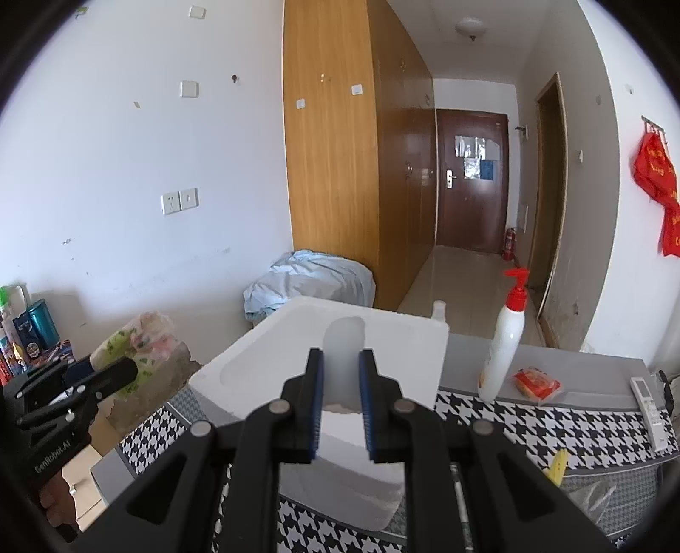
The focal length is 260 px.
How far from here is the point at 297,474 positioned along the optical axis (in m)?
0.152

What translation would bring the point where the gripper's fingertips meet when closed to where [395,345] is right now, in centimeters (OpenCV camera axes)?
(5.4, 1.9, 12.3)

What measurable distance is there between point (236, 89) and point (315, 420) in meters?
1.483

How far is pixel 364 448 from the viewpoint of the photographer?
12.7 centimetres

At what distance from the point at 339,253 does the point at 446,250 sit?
2427mm

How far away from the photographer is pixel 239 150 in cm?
112.0

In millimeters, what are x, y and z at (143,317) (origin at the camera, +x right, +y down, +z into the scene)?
(-140, 19, 145)

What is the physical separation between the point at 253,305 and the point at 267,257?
33.4 centimetres

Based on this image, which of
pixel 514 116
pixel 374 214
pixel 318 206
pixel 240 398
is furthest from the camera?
pixel 514 116

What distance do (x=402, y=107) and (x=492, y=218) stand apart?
92.61 inches

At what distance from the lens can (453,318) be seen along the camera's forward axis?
1.883m

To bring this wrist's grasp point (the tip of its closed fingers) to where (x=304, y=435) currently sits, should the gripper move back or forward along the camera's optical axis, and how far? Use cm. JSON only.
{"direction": "back", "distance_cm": 6.0}

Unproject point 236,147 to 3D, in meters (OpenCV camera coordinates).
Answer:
(-0.525, -0.714, 1.093)

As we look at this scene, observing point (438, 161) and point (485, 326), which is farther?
point (438, 161)

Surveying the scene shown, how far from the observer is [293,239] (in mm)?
1663

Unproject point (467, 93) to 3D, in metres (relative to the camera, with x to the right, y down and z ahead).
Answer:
(1.750, -2.693, 2.505)

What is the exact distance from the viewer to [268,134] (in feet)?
4.126

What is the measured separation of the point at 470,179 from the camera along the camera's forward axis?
9.994 feet

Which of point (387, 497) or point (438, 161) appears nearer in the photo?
point (387, 497)

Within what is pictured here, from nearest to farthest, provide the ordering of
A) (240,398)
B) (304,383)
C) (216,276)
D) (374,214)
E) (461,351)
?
1. (304,383)
2. (240,398)
3. (461,351)
4. (216,276)
5. (374,214)

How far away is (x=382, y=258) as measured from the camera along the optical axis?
150.9 centimetres

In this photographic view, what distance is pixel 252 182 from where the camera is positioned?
1.251 meters

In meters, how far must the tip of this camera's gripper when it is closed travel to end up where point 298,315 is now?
0.163

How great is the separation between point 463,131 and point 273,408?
388.7 cm

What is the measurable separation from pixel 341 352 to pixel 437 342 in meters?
0.128

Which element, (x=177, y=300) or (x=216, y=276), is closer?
(x=177, y=300)

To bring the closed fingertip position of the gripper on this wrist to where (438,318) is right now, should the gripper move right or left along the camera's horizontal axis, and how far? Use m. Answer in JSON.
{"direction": "right", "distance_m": 0.137}
